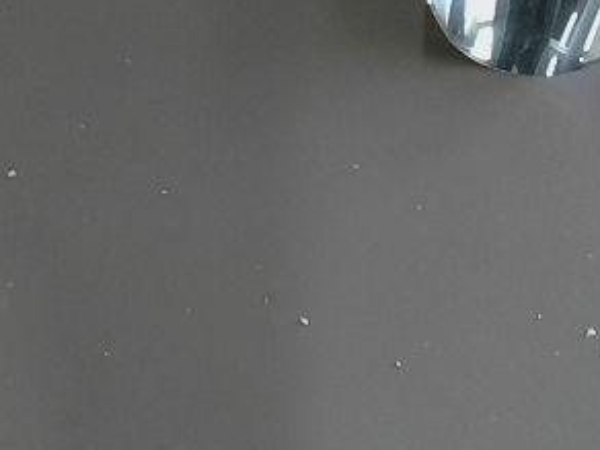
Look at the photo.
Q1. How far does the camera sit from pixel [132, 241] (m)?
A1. Approximately 0.348 m.

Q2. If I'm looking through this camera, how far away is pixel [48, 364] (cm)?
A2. Approximately 35.2 cm.

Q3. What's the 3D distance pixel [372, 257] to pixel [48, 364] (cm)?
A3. I get 12.3 cm.

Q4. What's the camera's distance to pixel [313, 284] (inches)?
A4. Depth: 13.4 in.

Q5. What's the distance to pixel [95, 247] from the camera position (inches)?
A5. I'd say 13.8 in.

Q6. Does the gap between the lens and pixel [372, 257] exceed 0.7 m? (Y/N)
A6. N

